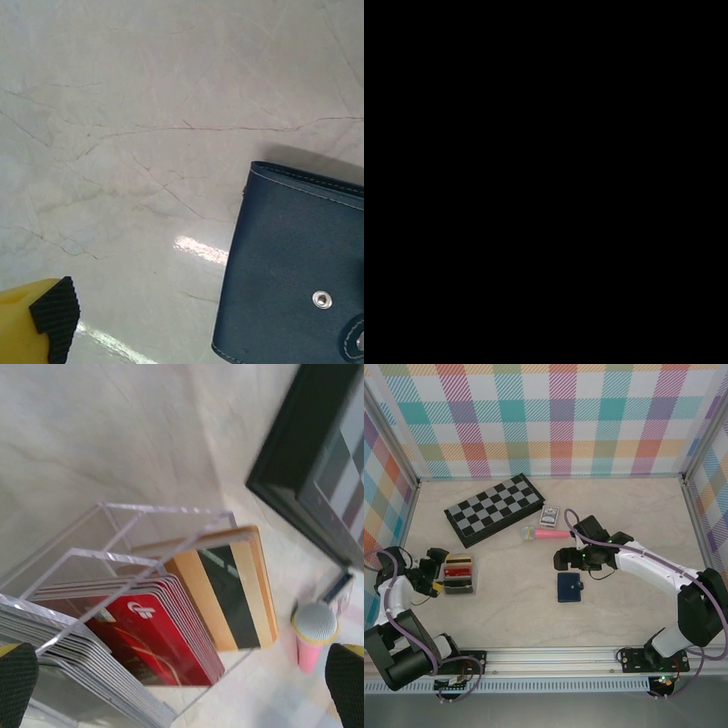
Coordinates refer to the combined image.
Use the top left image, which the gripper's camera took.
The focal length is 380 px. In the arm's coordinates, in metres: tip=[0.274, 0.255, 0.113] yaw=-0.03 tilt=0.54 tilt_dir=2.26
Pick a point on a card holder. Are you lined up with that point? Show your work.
Card holder: at (315, 283)
Going straight down, the gripper lands at: (309, 220)
Gap right in the image ≈ 0.002 m
Gap up in the image ≈ -0.030 m
Image right, in the arm's axes = (cos(yaw), sin(yaw)) = (cos(-0.03), sin(-0.03)) = (1.000, -0.030)
Image up, in the arm's axes = (-sin(yaw), cos(yaw)) = (0.030, 1.000)
Move = gap right × image right + gap up × image up = 0.002 × (1.000, -0.030) + (-0.030) × (0.030, 1.000) = (0.001, -0.030) m
New position = tip + move = (0.274, 0.255) + (0.001, -0.030) = (0.275, 0.225) m
Length of the move = √(0.001² + (-0.030)²) = 0.030 m
Lined up (within 0.02 m)? 0.030 ≥ 0.02, so no
